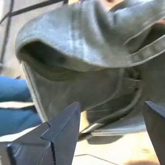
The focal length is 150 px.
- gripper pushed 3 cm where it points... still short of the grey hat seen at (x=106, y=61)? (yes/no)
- Yes
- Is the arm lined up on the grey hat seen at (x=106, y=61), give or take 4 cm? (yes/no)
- Yes
